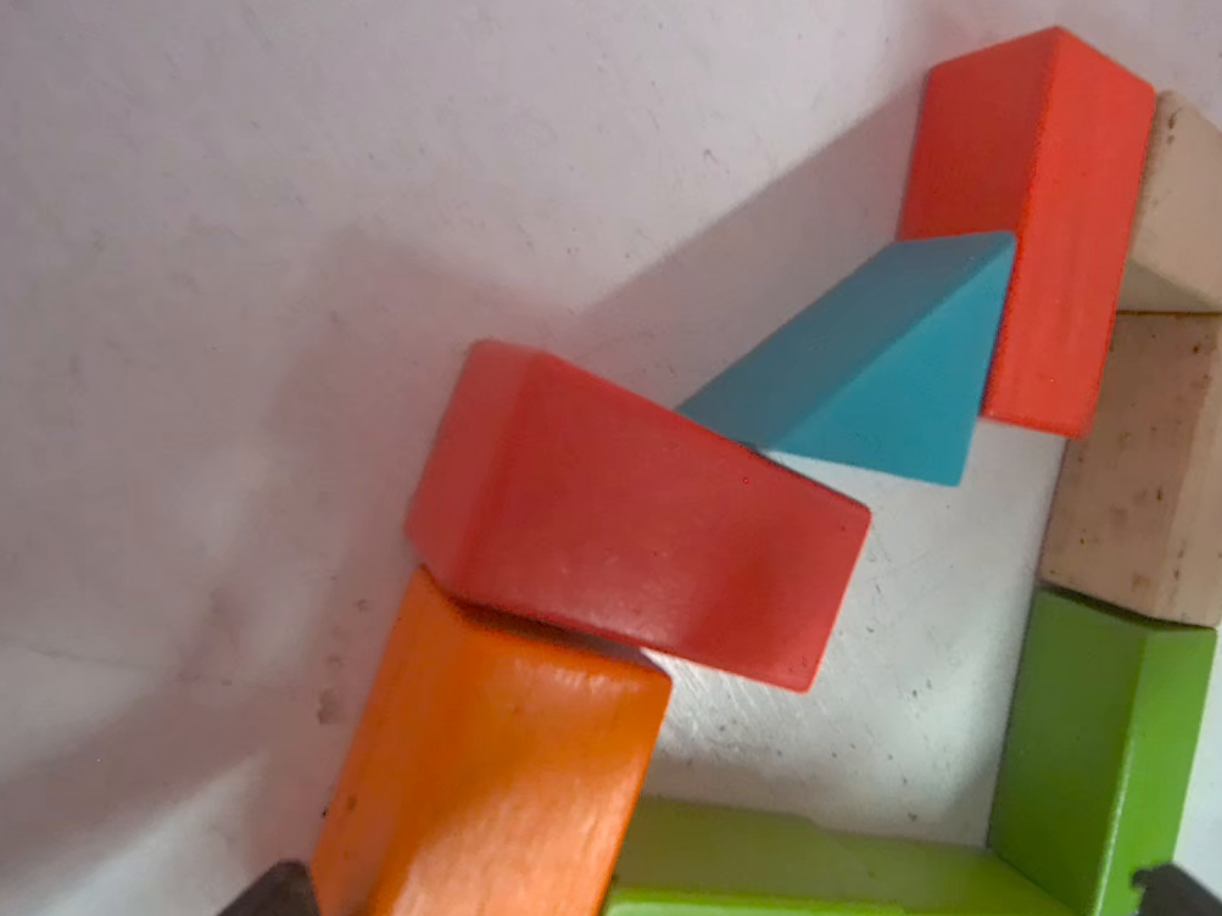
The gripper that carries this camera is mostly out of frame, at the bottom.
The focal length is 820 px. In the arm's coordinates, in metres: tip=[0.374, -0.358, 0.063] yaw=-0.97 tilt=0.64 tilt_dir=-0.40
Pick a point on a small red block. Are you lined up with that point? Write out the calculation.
Small red block: pixel (1030, 147)
Spot straight below the gripper: (647, 834)
Offset right in the picture ≈ 0.070 m
Offset up in the picture ≈ 0.089 m
Picture right, in the arm's axes = (cos(yaw), sin(yaw)) = (cos(-0.97), sin(-0.97)) = (0.565, -0.825)
Picture up, in the arm's axes = (-sin(yaw), cos(yaw)) = (0.825, 0.565)
Move = offset right × picture right + offset up × picture up = 0.070 × (0.565, -0.825) + 0.089 × (0.825, 0.565) = (0.113, -0.007) m
Target = tip + move = (0.374, -0.358) + (0.113, -0.007) = (0.487, -0.365) m
Length of the move = √(0.113² + (-0.007)²) = 0.113 m
Lined up (within 0.02 m)? 0.113 ≥ 0.02, so no
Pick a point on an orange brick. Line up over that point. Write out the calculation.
Orange brick: pixel (509, 726)
Spot straight below the gripper: (647, 834)
Offset right in the picture ≈ -0.018 m
Offset up in the picture ≈ 0.020 m
Picture right, in the arm's axes = (cos(yaw), sin(yaw)) = (cos(-0.97), sin(-0.97)) = (0.565, -0.825)
Picture up, in the arm's axes = (-sin(yaw), cos(yaw)) = (0.825, 0.565)
Move = offset right × picture right + offset up × picture up = -0.018 × (0.565, -0.825) + 0.020 × (0.825, 0.565) = (0.006, 0.026) m
Target = tip + move = (0.374, -0.358) + (0.006, 0.026) = (0.380, -0.332) m
Length of the move = √(0.006² + 0.026²) = 0.027 m
Lined up already (within 0.02 m)? 0.027 ≥ 0.02, so no
